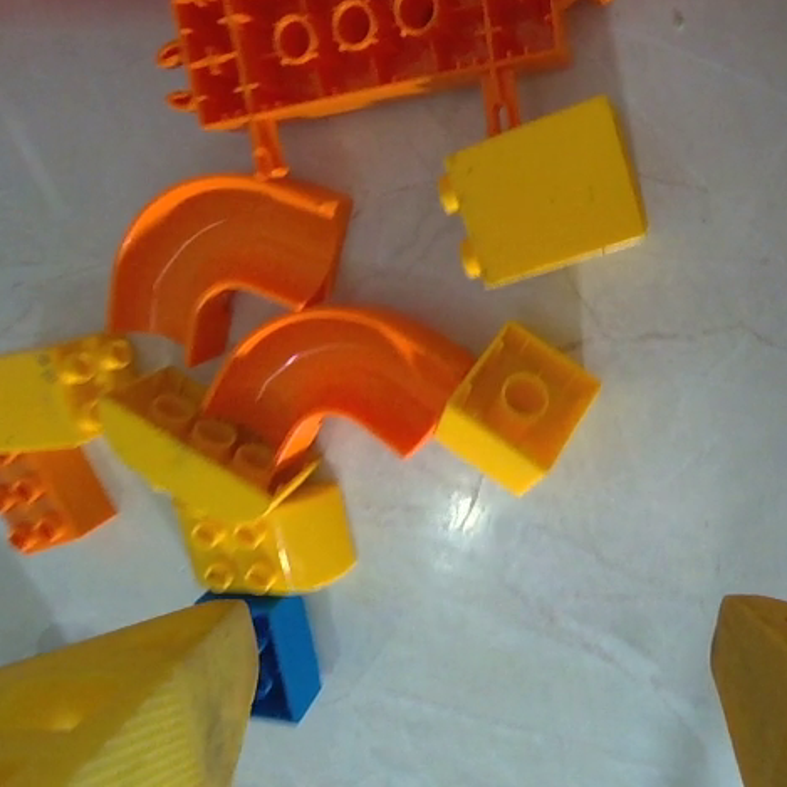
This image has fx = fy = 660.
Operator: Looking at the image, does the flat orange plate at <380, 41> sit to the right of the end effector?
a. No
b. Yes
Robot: a.
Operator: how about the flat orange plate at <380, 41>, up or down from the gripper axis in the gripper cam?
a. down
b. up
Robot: b.
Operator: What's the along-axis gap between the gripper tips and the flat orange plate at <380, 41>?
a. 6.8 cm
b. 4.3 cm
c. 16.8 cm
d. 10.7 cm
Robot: d.
